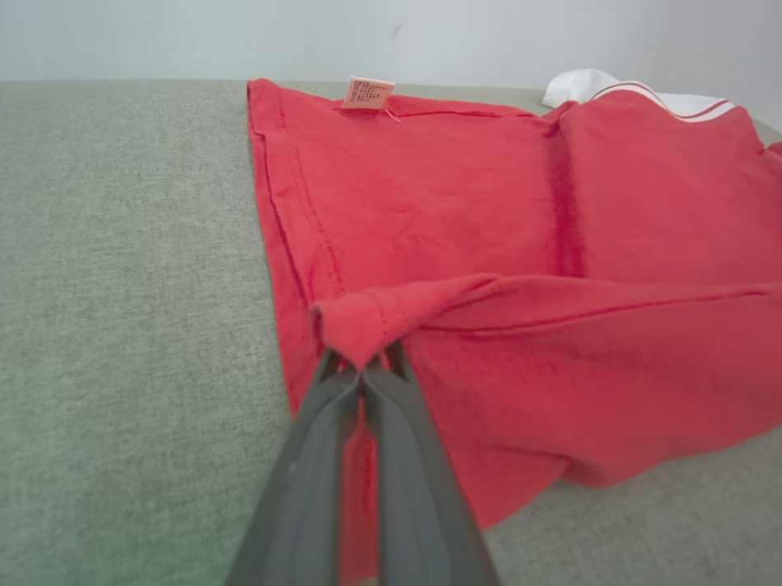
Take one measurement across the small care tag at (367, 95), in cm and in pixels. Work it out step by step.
Real span ≈ 2.8 cm
Opposite edges: (346, 92), (388, 99)
Span in the image = √((388 − 346)² + (99 − 92)²) = 43 px
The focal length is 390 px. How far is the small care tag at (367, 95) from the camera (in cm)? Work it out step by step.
Distance from the camera = focal length × real span ÷ span in the image = 390 × 2.8 ÷ 43 = 25.4 cm
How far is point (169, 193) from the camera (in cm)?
17.6
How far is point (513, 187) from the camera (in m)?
0.226
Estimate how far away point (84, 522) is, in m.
0.097
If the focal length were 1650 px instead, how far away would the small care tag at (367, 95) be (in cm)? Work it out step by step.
Distance from the camera = focal length × real span ÷ span in the image = 1650 × 2.8 ÷ 43 = 107.4 cm
